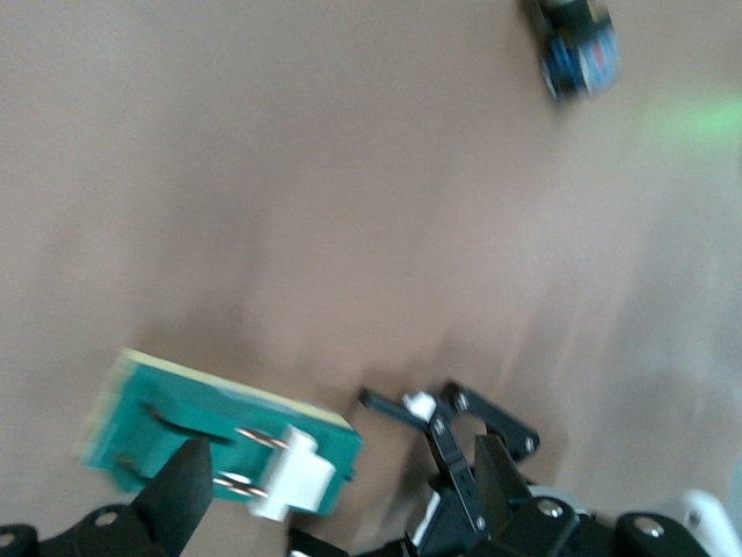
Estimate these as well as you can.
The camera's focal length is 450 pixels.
- fingertip-to-switch near x=222, y=447 distance (cm): 5.2
